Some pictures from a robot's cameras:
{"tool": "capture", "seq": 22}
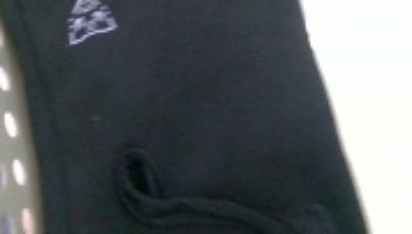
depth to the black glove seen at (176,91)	5.6 inches
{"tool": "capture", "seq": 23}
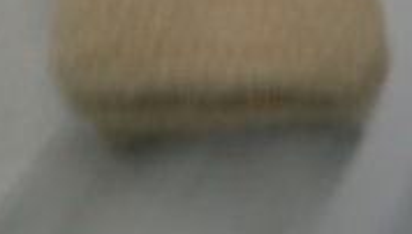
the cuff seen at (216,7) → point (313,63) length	0.9 inches
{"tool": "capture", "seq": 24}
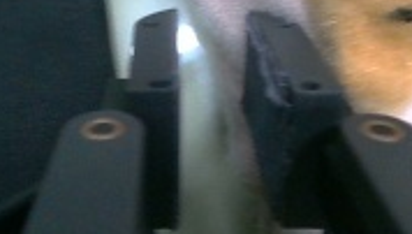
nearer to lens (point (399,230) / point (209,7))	Point (399,230)
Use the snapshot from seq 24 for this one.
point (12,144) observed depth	4.1 inches
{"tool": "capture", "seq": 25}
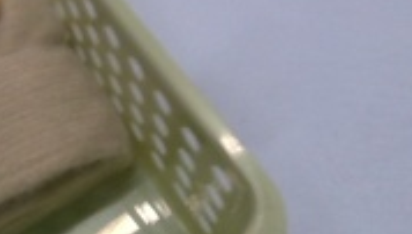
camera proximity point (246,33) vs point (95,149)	Point (95,149)
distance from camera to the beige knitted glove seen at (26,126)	6.9 inches
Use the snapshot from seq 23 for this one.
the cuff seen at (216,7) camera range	4.2 inches
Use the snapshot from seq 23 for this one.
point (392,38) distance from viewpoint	5.8 inches
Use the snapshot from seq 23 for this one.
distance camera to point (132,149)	5.2 inches
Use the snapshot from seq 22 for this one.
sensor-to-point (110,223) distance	5.5 inches
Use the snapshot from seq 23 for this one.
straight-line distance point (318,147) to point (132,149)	1.9 inches
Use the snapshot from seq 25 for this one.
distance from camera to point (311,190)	8.7 inches
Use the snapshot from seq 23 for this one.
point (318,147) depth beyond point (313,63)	1.1 inches
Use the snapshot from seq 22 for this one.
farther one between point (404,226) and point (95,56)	Point (404,226)
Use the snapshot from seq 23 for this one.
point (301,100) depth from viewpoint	4.4 inches
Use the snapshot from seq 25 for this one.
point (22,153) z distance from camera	6.7 inches
